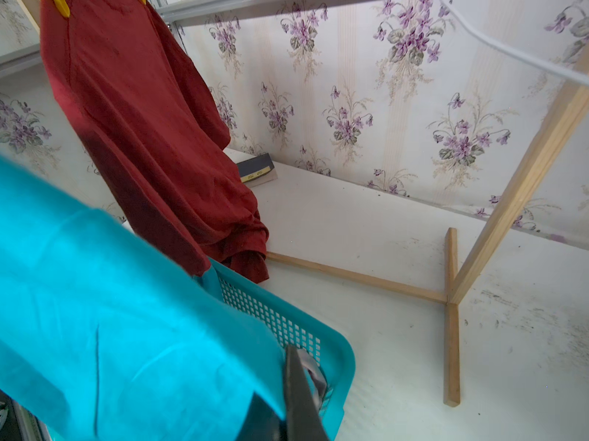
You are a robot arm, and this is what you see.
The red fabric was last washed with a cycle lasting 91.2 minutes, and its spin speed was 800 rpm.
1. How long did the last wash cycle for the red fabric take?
91.2 minutes
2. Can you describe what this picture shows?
Red and bright turquoise fabrics appear near a plastic basket and a wooden frame on a white surface, with floral wallpaper behind.
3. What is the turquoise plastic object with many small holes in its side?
It is a plastic basket.
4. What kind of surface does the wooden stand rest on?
A white surface
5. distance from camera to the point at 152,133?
26.9 cm.
